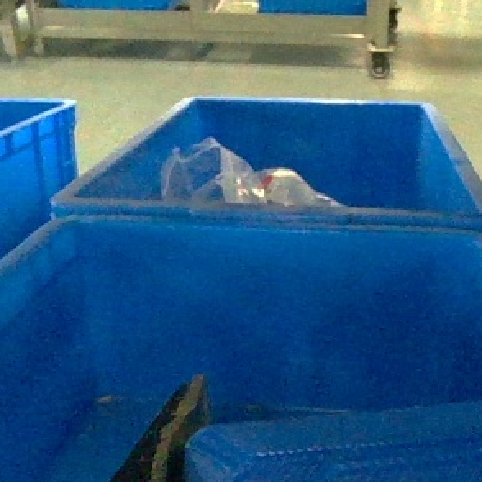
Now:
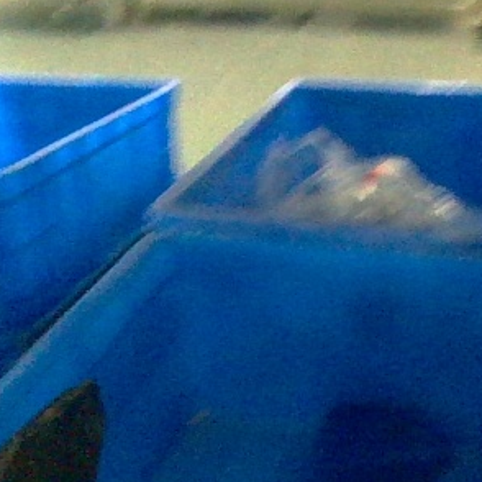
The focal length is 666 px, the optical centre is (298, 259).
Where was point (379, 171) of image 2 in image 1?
[273, 175]
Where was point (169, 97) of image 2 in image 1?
[67, 115]
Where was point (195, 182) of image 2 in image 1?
[96, 179]
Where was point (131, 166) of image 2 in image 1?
[31, 178]
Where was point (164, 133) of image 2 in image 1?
[64, 152]
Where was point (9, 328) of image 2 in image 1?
out of view
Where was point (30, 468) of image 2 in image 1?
on the gripper
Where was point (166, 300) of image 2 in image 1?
[67, 282]
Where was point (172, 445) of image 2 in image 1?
[77, 424]
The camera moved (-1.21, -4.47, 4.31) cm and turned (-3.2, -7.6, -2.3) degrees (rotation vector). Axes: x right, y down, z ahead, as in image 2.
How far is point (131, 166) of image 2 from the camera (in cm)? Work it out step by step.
In image 1: (31, 178)
Lens distortion: small
Corrected for the turn = (31, 178) rotated by (3.2, 7.6, 2.3) degrees = (131, 136)
Shift in y = 136 - 166 = -30 px
Pixels from centre = 136 - 259 = -123 px
Depth = (focal length · move down - pixels from centre · move ahead) / shift = (666 · (-4.47) - (-123) · 4.31) / (-30) = (-2977.02 - (-530.13)) / (-30) = -2446.89 / (-30) = 81.6 cm
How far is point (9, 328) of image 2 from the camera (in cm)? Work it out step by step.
In image 1: out of view, so can't triangulate
Estimated depth ≈ 58.0 cm
